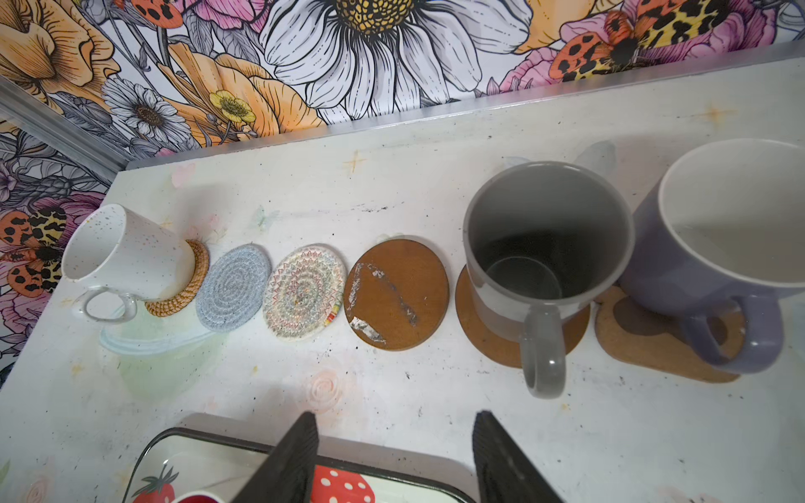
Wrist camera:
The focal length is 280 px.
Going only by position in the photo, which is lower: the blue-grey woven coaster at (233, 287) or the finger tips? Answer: The finger tips
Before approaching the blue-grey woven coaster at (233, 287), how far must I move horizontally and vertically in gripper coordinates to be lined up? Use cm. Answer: left by 19.9 / down by 9.5
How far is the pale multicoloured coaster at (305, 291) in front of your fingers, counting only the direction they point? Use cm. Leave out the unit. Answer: 21.3
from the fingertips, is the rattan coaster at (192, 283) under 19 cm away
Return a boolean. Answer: False
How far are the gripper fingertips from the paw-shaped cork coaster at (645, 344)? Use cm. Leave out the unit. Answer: 22.8
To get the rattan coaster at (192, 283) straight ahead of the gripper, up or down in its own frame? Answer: down
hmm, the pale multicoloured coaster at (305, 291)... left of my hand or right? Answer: left
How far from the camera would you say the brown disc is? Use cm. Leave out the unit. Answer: 28.1
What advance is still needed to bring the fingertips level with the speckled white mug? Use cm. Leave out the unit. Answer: 21.5
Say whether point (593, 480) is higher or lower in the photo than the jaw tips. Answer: Lower
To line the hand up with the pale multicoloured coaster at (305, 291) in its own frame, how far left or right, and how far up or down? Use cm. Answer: left by 9.8 / down by 8.1
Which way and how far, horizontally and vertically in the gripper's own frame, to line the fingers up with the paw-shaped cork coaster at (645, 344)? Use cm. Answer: right by 19.4 / down by 5.9
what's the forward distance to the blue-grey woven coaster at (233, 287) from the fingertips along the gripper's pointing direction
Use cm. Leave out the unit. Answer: 24.5
